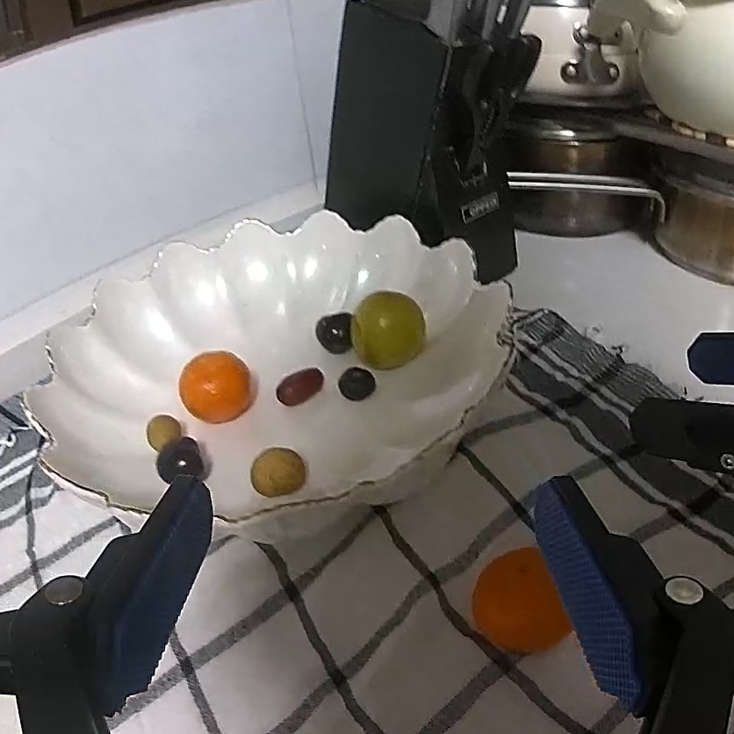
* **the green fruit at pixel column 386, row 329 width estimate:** 4.5 cm
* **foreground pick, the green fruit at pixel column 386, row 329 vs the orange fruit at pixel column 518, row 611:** the orange fruit
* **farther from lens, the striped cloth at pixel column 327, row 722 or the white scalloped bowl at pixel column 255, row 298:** the white scalloped bowl
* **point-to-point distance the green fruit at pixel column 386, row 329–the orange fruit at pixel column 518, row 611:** 18.5 cm
